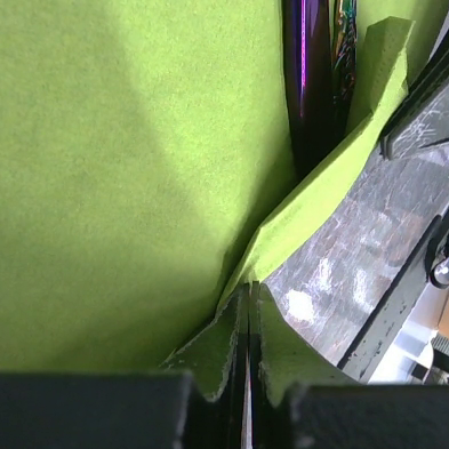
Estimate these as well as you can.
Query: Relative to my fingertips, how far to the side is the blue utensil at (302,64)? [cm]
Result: Roughly 1.5 centimeters to the right.
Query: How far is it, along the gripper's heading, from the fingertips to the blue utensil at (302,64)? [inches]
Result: 1.2 inches.
